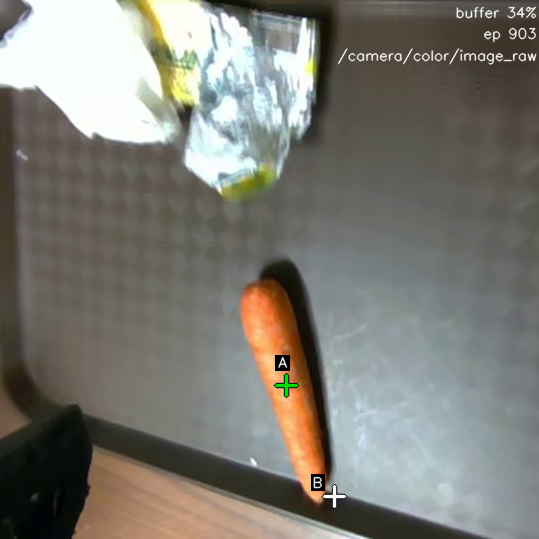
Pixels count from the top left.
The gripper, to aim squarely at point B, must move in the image down.
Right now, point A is 172 mm from the gripper tips.
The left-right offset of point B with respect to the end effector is 11 mm to the right.
